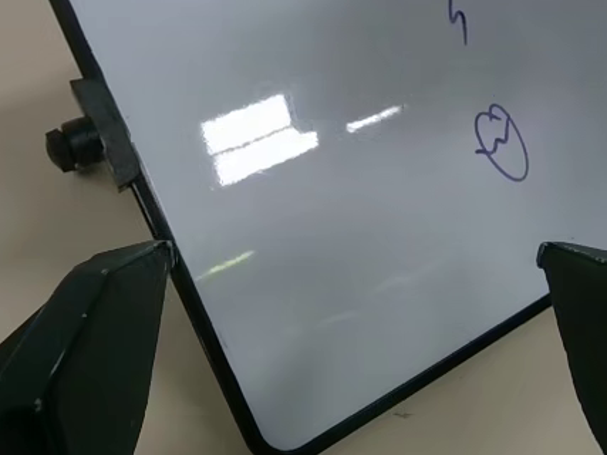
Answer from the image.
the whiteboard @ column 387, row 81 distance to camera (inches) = 7.6
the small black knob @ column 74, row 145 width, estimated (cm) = 1.5
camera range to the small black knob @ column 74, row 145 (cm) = 15.2
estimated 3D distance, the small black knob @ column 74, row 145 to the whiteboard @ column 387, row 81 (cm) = 10.3
